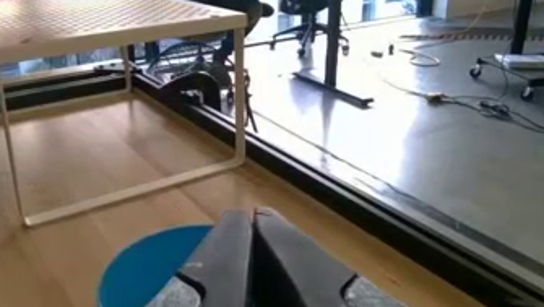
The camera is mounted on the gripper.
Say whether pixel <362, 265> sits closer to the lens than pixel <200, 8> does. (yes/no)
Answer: yes
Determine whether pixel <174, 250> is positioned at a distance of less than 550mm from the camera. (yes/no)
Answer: yes
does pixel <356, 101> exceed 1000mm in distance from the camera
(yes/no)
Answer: yes
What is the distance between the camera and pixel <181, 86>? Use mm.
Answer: 708mm
